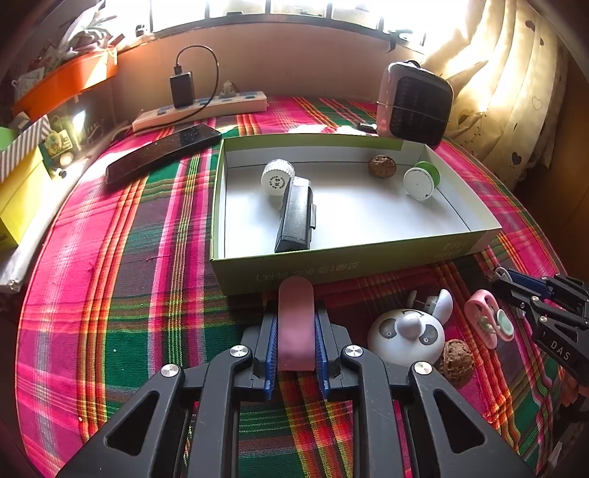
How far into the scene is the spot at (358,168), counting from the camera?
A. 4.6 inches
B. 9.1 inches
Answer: B. 9.1 inches
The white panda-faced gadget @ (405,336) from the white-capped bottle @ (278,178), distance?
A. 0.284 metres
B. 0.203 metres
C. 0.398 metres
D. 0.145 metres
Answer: D. 0.145 metres
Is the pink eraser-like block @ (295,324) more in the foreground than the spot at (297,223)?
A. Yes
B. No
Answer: A. Yes
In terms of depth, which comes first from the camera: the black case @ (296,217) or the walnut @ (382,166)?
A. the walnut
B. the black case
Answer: B. the black case
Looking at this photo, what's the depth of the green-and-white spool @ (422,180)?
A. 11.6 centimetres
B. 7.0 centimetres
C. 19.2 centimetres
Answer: C. 19.2 centimetres
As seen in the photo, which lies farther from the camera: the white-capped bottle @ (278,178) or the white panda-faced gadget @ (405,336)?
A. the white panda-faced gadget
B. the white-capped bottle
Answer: B. the white-capped bottle
